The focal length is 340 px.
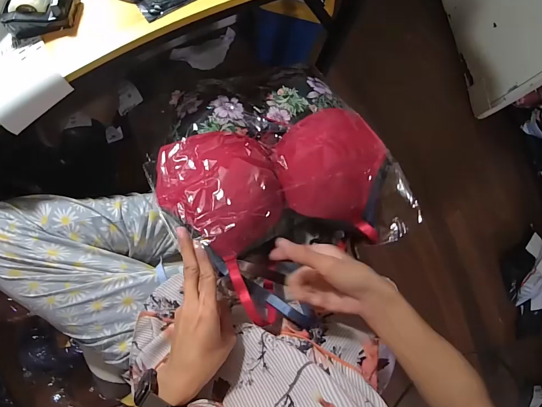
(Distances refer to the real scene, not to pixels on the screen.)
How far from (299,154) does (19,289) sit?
1.377 feet

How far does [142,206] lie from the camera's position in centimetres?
46.2

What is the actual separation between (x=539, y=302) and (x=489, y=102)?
834 mm

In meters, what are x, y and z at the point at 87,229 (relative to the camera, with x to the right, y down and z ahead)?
(-0.251, 0.039, 0.421)

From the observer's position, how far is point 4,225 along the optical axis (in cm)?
35.7

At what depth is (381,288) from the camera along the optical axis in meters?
0.336

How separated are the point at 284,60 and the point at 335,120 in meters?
0.527

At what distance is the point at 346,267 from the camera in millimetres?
335

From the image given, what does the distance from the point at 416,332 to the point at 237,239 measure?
0.225 meters

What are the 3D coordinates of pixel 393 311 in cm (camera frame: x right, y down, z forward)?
(13.2, 11.6, 33.7)

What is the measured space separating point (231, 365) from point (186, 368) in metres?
0.066

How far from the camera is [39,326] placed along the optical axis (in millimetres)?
642

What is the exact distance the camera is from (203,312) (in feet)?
1.034

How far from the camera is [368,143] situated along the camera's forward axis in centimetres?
43.6

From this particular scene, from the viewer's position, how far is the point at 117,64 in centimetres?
90.4

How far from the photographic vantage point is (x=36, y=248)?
1.229 ft

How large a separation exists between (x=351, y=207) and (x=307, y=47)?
24.51 inches

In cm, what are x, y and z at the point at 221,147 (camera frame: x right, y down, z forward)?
(-5.9, -6.8, 40.5)
